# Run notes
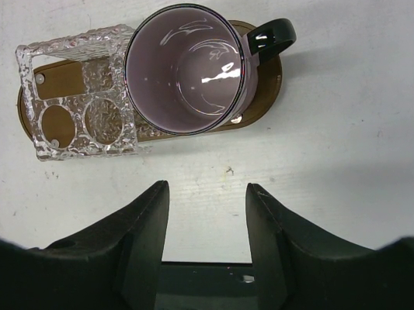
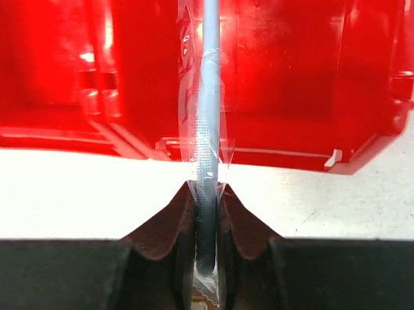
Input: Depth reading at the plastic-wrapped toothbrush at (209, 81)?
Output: 11.9cm
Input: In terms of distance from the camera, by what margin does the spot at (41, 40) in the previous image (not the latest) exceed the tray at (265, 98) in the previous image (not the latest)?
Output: 9.3cm
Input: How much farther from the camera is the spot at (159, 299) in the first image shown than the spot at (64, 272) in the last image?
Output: 34.8cm
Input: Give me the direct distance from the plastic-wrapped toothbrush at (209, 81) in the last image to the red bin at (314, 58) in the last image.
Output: 8.9cm
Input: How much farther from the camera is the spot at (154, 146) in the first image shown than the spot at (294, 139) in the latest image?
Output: 17.2cm
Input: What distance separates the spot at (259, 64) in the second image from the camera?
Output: 18.3cm
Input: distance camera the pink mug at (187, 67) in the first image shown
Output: 27.9cm
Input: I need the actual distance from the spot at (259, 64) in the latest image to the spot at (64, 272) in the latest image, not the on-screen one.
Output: 17.2cm
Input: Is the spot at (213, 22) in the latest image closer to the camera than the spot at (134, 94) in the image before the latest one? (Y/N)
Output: Y
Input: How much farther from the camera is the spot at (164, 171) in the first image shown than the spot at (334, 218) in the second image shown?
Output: 13.6cm
